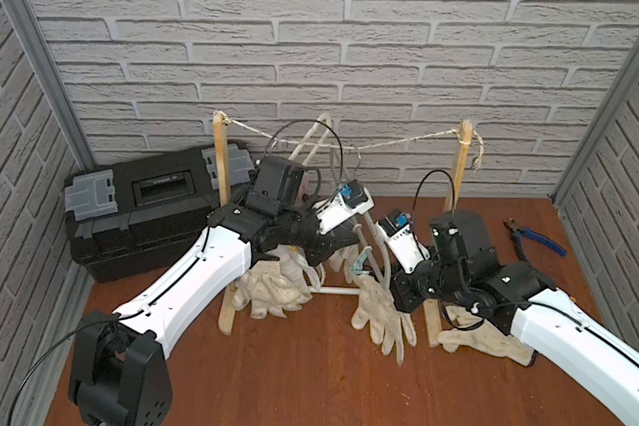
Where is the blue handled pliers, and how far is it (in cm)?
(517, 232), 114.0 cm
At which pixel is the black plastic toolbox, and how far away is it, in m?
(135, 221), 0.950 m
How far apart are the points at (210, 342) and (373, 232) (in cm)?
45.3
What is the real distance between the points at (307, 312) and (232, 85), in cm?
51.4
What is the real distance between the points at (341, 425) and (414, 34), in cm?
75.9
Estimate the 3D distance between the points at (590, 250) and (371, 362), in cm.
62.5
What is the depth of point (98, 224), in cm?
93.5
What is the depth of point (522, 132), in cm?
112.3
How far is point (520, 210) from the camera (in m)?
1.215
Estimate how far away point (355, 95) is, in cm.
105.6
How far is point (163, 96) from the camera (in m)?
1.059
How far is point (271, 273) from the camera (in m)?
0.858
